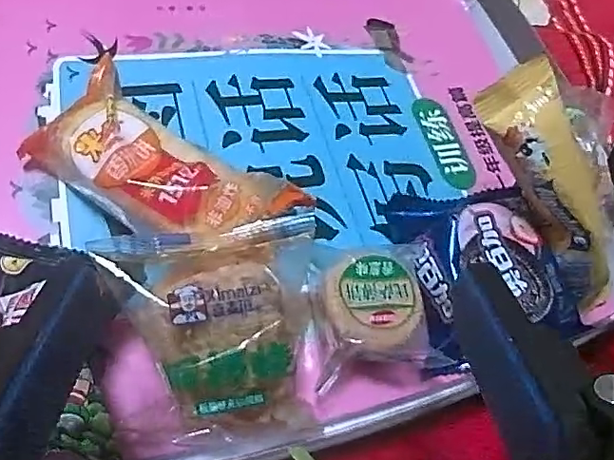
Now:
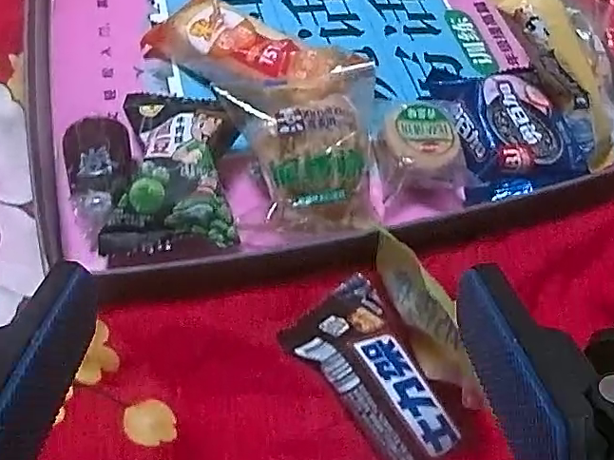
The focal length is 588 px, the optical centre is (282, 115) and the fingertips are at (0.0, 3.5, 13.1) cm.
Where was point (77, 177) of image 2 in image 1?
out of view
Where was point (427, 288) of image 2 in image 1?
out of view
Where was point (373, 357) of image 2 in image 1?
out of view
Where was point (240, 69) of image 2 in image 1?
[134, 208]
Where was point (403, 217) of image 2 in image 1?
[342, 405]
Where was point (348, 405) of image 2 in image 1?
out of view
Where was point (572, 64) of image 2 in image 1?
[574, 196]
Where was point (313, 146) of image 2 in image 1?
[220, 339]
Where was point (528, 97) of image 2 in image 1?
[514, 233]
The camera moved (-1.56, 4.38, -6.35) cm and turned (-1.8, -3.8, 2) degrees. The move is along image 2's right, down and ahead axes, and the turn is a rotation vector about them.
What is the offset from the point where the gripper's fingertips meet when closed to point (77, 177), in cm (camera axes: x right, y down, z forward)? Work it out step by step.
Match in image 1: out of view, so can't triangulate
Depth by eye ≈ 20.2 cm
Right of the camera ≈ -7.4 cm
Down from the camera ≈ 2.2 cm
Offset = (right, down, depth) - fingertips = (-7.4, 2.2, 20.2) - (0.0, 3.5, 13.1) = (-7.4, -1.3, 7.1) cm
Between the fingers? no
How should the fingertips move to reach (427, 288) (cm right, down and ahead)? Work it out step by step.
Match in image 1: out of view, so can't triangulate
Depth by eye ≈ 18.3 cm
Right of the camera ≈ 4.7 cm
Down from the camera ≈ 5.7 cm
Offset = (right, down, depth) - fingertips = (4.7, 5.7, 18.3) - (0.0, 3.5, 13.1) = (4.7, 2.2, 5.2) cm
Between the fingers? no
